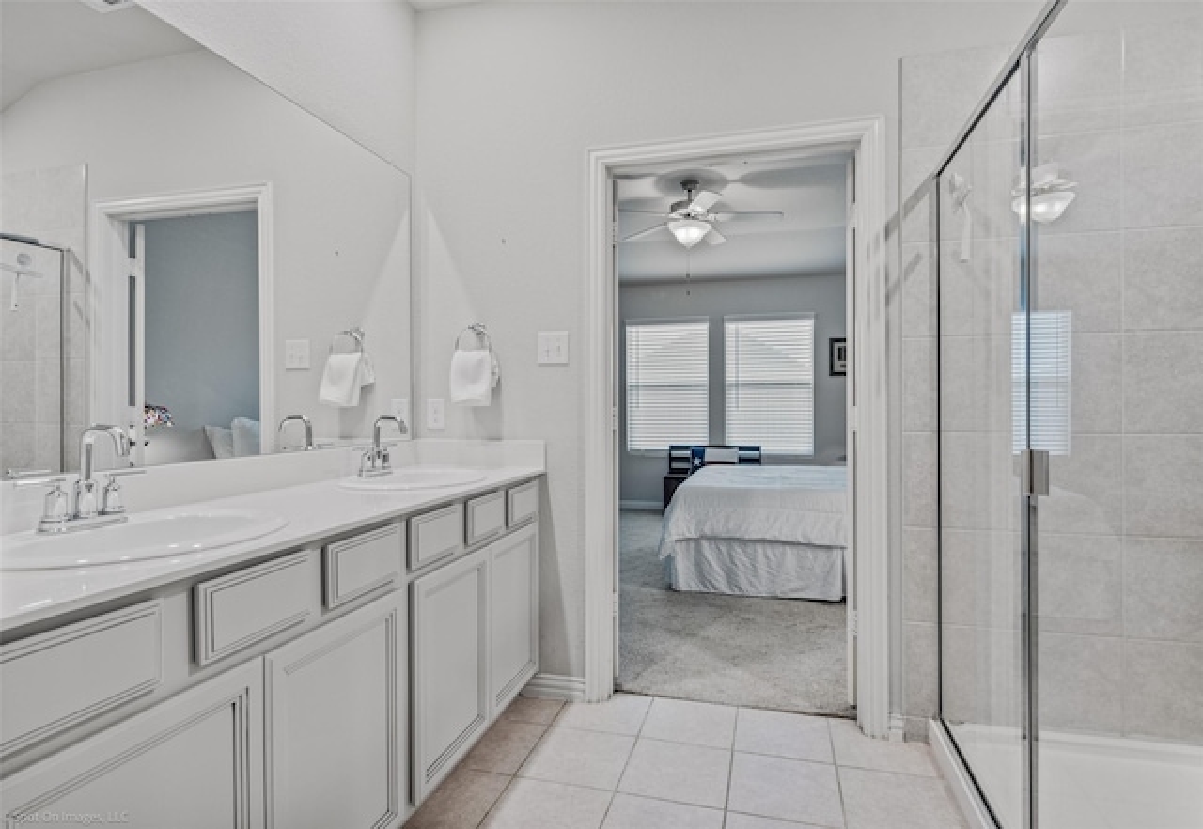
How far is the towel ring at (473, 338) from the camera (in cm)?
251.8
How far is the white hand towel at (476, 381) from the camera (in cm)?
244.9
